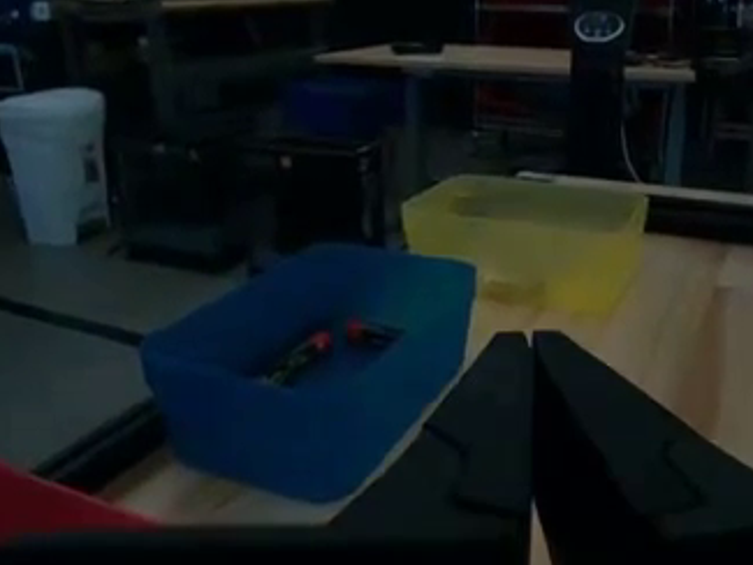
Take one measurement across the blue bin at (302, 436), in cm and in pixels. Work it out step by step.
Real size ~ 19.4 cm
Edge pixels: (176, 455), (474, 290)
Apparent size = sqrt((474 - 176)**2 + (455 - 290)**2) = 341 px
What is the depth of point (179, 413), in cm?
38.4
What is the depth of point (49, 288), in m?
2.71
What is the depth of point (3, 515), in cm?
28.4
